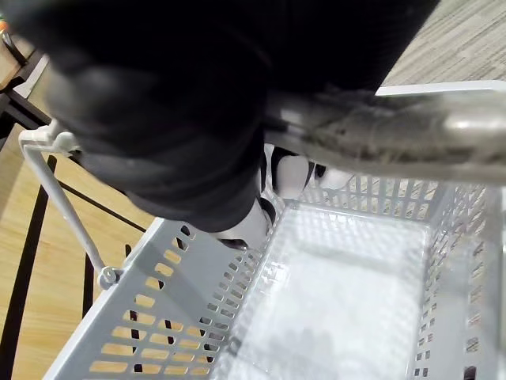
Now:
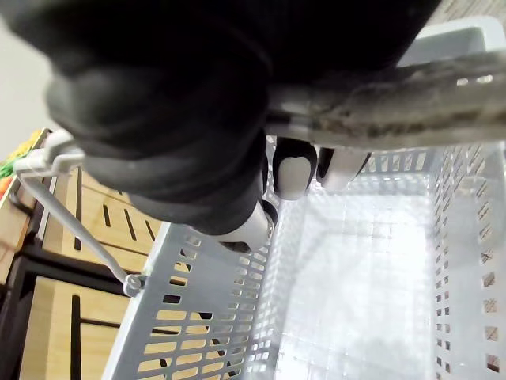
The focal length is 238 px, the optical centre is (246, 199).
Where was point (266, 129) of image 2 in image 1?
on the gripper
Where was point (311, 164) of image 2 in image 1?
on the gripper
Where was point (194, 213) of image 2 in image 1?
on the gripper
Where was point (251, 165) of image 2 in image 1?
on the gripper
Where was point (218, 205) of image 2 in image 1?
on the gripper
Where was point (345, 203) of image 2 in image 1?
hidden
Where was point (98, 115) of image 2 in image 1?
on the gripper
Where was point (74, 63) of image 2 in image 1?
on the gripper
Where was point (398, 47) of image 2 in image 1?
on the gripper
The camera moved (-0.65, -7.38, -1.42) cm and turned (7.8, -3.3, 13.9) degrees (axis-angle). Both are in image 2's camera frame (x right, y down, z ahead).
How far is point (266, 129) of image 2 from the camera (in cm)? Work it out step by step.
In image 1: it moves with the camera, so can't triangulate
Estimated depth ~ 6.4 cm
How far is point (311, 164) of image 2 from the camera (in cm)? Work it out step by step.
In image 1: it moves with the camera, so can't triangulate
Estimated depth ~ 9.0 cm
